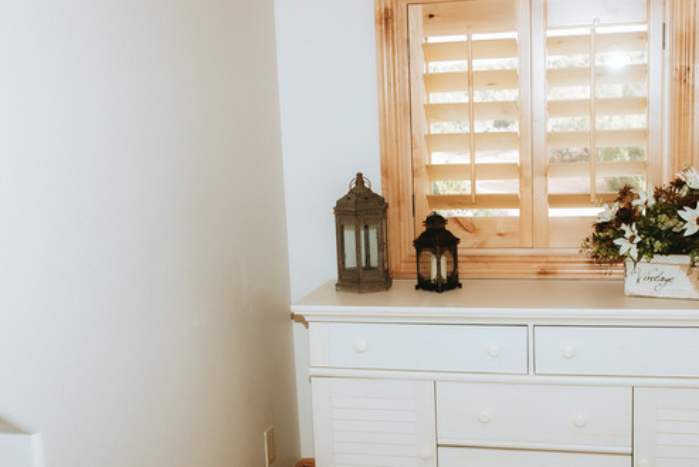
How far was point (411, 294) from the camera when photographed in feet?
9.05

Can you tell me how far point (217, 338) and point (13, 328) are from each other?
91cm

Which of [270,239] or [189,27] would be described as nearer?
[189,27]

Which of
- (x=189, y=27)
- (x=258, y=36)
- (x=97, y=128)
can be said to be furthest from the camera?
(x=258, y=36)

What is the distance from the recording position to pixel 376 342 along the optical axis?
8.64 feet

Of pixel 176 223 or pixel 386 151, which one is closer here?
pixel 176 223

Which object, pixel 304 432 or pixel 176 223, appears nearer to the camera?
pixel 176 223

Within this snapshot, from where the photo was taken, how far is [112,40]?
2.08m

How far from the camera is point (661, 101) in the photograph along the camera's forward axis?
2791 mm

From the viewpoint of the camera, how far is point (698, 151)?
2.78 m

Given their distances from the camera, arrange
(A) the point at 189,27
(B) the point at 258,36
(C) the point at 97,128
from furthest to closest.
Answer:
(B) the point at 258,36
(A) the point at 189,27
(C) the point at 97,128

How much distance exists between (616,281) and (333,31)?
1239mm

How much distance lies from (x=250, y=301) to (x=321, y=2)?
1029 mm

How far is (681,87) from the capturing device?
2.76 metres

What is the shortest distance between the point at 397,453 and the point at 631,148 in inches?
47.1

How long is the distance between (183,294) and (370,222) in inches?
27.1

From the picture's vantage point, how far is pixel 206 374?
2501 mm

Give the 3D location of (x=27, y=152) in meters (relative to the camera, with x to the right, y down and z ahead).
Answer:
(-0.62, -0.16, 1.77)

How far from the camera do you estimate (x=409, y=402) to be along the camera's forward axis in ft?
8.61

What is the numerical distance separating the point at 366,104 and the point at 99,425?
4.86 ft

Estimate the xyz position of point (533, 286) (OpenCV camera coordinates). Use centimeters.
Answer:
(59, 17, 283)

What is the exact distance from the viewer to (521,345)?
99.0 inches

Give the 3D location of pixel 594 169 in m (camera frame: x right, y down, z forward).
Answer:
(0.78, -0.20, 2.84)
